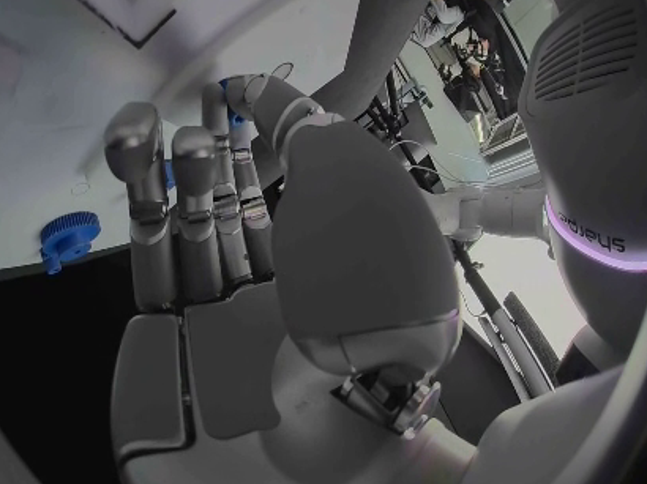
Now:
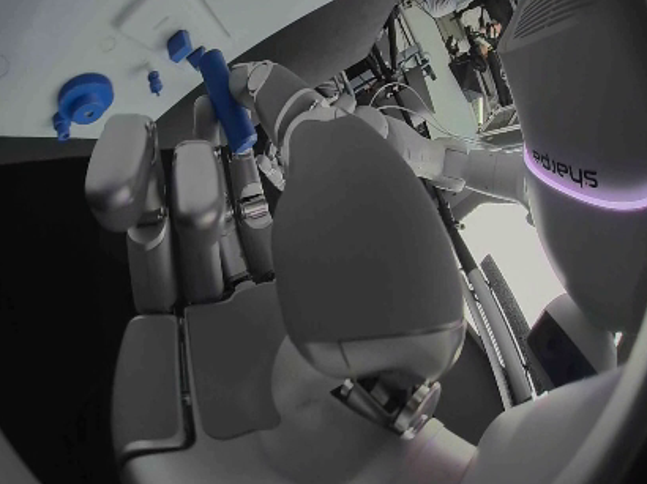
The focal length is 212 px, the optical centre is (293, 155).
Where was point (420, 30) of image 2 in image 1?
[414, 66]
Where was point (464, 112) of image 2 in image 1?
[465, 134]
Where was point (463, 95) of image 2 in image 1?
[461, 117]
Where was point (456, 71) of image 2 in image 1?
[452, 95]
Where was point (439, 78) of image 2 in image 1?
[436, 105]
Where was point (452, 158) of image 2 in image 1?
[467, 209]
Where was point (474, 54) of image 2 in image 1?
[466, 76]
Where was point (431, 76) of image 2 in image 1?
[428, 105]
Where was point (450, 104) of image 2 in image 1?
[450, 129]
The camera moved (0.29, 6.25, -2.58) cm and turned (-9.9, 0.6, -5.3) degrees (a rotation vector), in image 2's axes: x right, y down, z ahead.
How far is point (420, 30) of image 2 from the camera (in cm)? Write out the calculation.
In image 1: (414, 66)
Lens distortion: too large to triangulate
Estimated depth: about 250.3 cm
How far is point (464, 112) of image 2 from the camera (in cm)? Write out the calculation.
In image 1: (465, 134)
Lens distortion: too large to triangulate
Estimated depth: about 255.1 cm
